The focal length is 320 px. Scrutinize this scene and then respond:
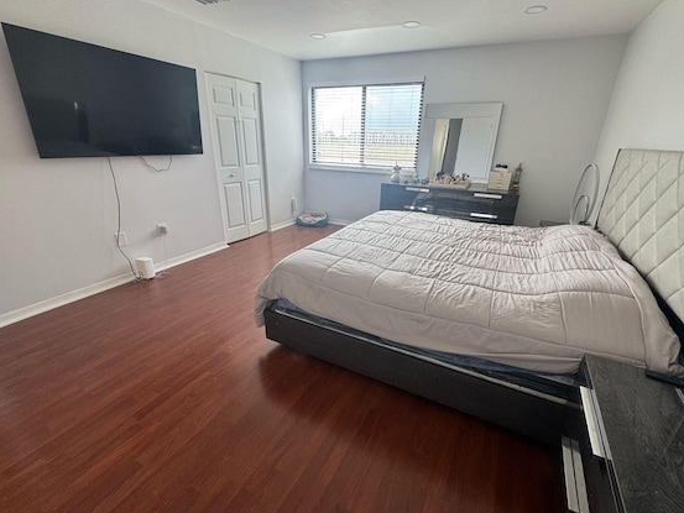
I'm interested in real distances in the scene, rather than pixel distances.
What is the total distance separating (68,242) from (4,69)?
1234mm

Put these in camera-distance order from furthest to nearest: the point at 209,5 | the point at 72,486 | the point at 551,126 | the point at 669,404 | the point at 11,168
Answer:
the point at 551,126 > the point at 209,5 > the point at 11,168 > the point at 72,486 > the point at 669,404

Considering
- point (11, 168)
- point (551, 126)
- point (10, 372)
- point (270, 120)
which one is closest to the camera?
point (10, 372)

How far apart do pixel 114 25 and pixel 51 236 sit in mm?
1807

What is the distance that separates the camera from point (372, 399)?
1.76 m

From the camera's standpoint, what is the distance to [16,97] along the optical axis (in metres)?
2.35

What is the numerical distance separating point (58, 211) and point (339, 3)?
111 inches

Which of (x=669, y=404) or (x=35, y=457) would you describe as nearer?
(x=669, y=404)

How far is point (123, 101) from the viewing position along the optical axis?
9.35ft

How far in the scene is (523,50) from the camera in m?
3.59

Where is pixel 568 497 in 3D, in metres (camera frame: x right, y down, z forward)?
(0.72, 0.77, 0.97)

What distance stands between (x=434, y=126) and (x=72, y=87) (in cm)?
369

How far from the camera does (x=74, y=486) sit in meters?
1.32

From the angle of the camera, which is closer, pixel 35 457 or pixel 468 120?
pixel 35 457

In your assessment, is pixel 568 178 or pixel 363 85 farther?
pixel 363 85

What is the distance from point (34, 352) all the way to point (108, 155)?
163cm

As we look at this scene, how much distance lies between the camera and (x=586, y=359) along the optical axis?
1234mm

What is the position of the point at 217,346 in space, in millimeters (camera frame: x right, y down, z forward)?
(-852, 624, 2219)

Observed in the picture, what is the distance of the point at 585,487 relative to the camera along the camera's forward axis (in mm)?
964

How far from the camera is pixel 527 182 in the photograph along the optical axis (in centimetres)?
392

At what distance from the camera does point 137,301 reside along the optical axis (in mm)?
2835

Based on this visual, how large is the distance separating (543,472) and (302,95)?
5279 millimetres

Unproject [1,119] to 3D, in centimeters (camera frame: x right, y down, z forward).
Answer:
(-231, -93, 231)
